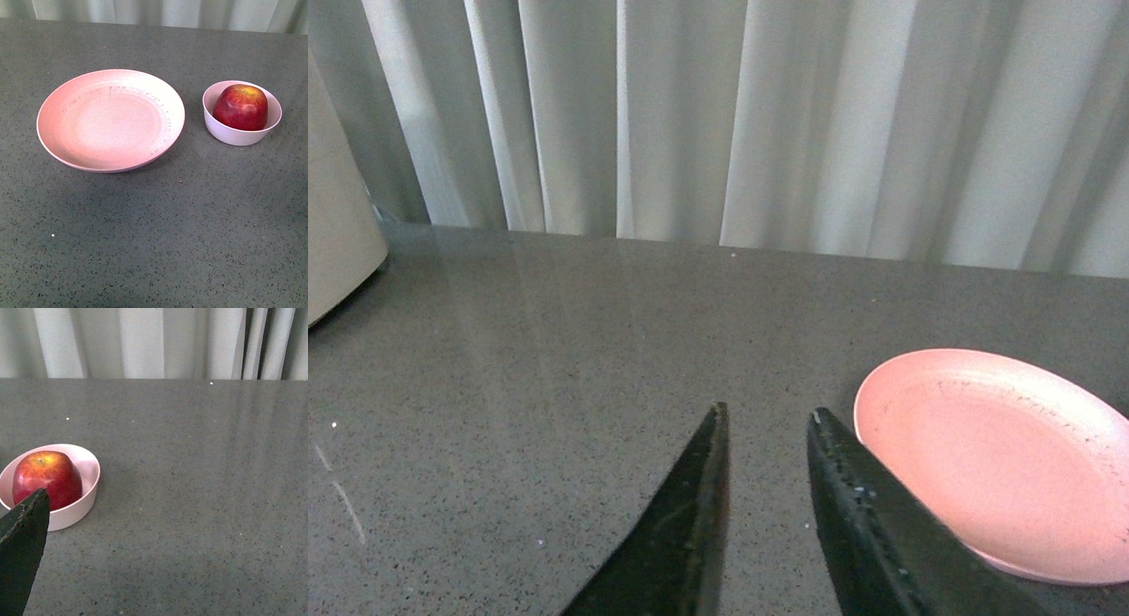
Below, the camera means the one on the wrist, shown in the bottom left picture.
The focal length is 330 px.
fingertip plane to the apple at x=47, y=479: 201 millimetres
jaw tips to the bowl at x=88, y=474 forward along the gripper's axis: 263 millimetres
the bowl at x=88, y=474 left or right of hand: left
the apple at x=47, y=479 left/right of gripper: left
